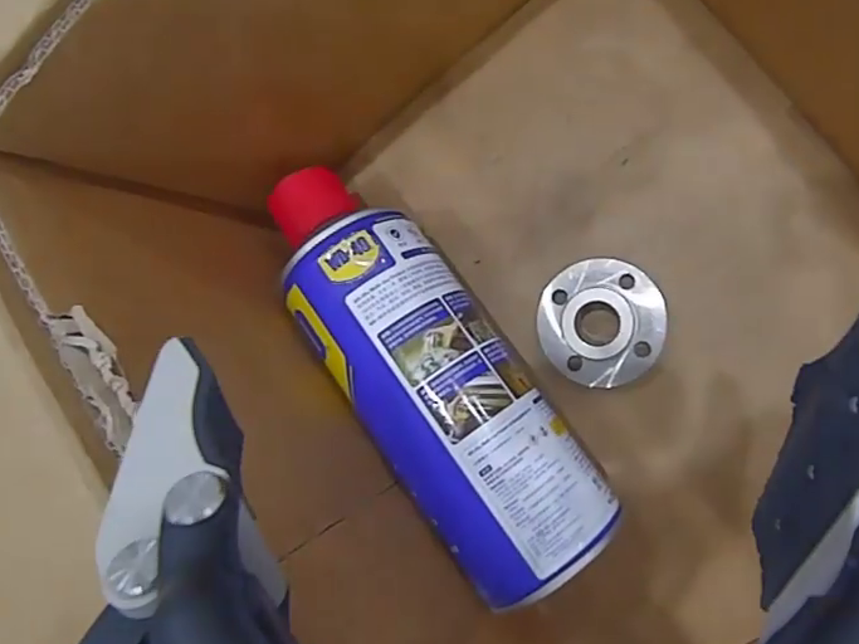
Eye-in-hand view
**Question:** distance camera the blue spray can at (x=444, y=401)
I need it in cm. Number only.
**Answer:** 21.7

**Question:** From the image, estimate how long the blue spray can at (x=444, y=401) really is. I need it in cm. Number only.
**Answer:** 19.3

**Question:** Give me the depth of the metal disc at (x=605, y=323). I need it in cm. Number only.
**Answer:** 26.4

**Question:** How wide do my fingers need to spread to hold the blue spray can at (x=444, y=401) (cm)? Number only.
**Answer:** 6.3

